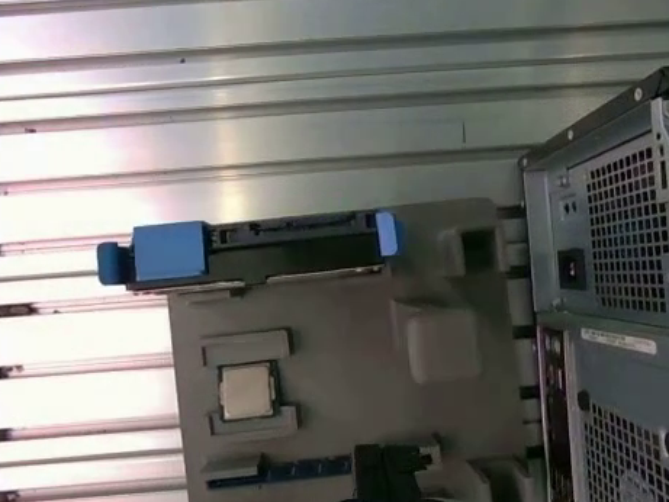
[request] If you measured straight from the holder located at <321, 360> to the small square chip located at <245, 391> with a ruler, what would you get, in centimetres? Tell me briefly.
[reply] Around 5.0 cm, point to point.
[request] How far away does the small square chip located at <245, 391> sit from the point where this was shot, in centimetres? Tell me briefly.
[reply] Around 35.8 cm.
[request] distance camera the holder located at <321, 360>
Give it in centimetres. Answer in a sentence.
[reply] That's 36.8 cm.
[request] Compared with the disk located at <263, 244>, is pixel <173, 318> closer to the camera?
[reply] nope
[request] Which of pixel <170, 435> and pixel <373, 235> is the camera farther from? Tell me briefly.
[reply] Looks like pixel <170, 435>.
